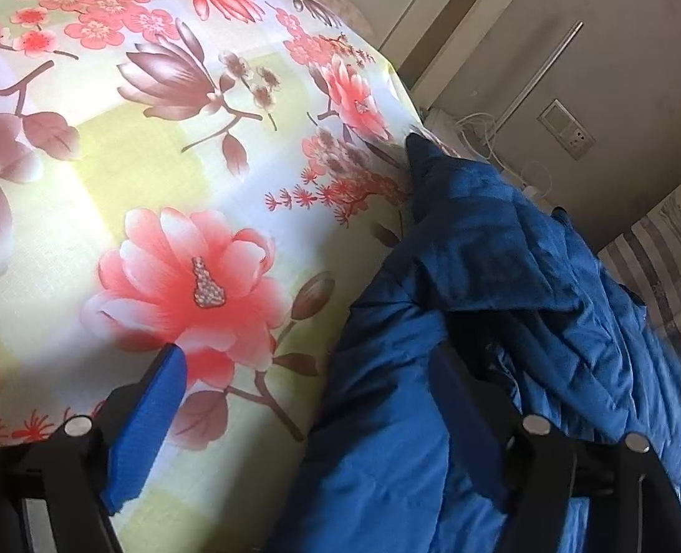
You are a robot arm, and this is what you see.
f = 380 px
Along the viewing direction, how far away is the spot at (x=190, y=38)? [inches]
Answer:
About 6.6 inches.
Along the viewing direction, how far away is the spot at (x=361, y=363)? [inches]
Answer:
About 5.5 inches.
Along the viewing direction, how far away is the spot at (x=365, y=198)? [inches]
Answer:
About 9.4 inches.
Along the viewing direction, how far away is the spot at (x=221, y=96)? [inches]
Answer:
About 6.9 inches.
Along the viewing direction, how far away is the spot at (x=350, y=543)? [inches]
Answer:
About 3.9 inches.
